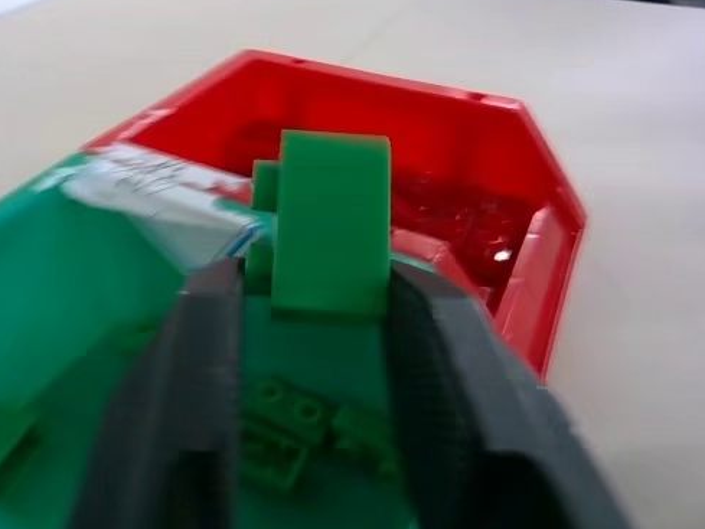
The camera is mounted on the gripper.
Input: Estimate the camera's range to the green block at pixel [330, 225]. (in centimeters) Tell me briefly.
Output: In camera coordinates, the green block at pixel [330, 225] has a depth of 9.4 cm.
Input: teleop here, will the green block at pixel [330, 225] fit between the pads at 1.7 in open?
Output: yep
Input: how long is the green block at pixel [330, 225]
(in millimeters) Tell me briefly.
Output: The estimate for the length of the green block at pixel [330, 225] is 31 mm.
